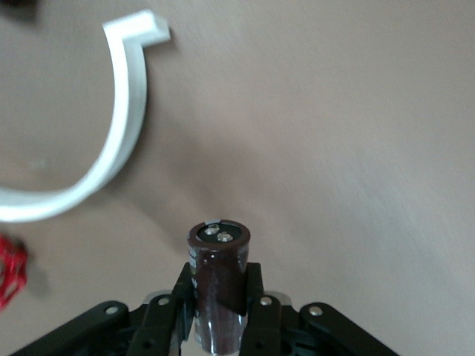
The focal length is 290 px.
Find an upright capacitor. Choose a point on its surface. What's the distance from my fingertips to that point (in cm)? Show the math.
Where the fingertips would meet: pixel (221, 289), depth ≈ 16.4 cm
Upright capacitor: pixel (217, 278), depth ≈ 13.0 cm
Ahead = object depth - fingertip depth = 13.0 - 16.4 = -3.4 cm
Right of the fingertips ≈ 0.0 cm
Down from the fingertips ≈ -1.8 cm
Straight-line distance = sqrt(ahead^2 + right^2 + down^2) = sqrt((-3.4)^2 + 0.0^2 + (-1.8)^2) = 3.8 cm
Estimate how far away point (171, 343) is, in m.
0.090
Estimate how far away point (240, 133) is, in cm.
17.4
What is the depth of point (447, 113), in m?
0.167
